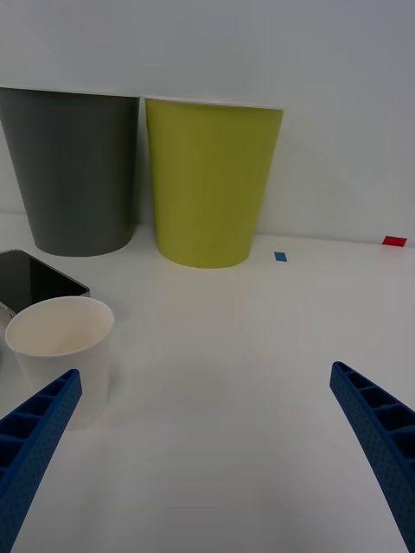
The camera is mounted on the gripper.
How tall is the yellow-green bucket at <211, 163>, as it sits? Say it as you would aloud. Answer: twenty-two centimetres
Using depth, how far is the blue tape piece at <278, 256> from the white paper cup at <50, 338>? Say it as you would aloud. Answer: forty-one centimetres
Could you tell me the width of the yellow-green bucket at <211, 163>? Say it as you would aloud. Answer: sixteen centimetres
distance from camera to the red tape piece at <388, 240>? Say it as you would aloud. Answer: sixty-seven centimetres
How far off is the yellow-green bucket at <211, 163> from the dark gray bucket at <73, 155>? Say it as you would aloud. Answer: eighteen centimetres
